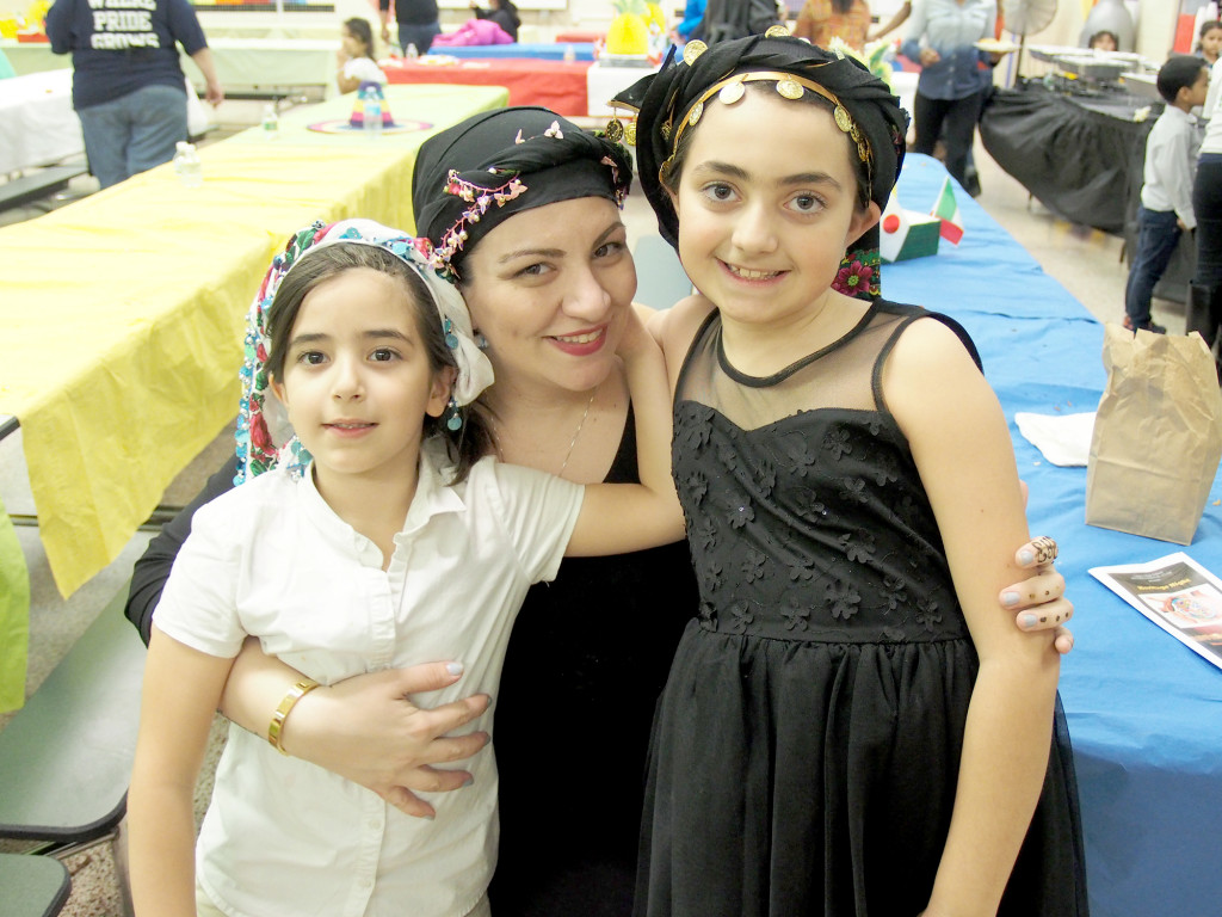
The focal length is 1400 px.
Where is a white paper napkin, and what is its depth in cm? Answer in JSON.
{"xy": [1059, 436], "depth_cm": 168.0}
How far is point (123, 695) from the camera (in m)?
1.44
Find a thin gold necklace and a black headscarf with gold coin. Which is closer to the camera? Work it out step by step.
Thin gold necklace: at (576, 435), depth ≈ 120.9 cm
Black headscarf with gold coin: at (770, 63), depth ≈ 101.5 cm
Comparison: 101.5 < 120.9
Closer to the camera: black headscarf with gold coin
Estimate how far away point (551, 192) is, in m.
1.12
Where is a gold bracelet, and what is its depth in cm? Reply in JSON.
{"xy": [285, 711], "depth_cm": 106.0}
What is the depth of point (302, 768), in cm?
110.9
